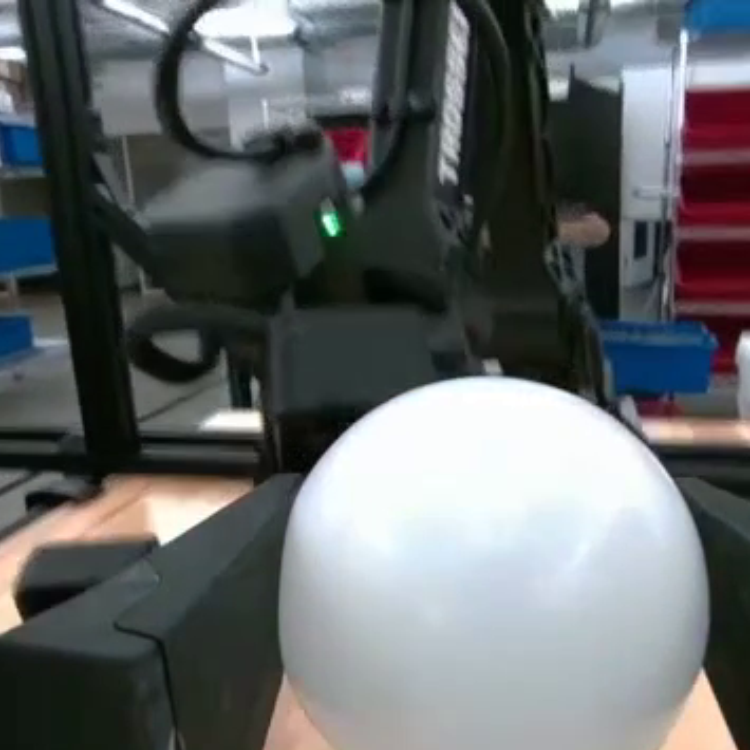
**Question:** I want to know the distance between the gripper fingertips and the white frosted pear-shaped lightbulb. Use cm. Reply in plain English.
**Answer:** The distance from the fingertips to the white frosted pear-shaped lightbulb is 3.2 centimetres.

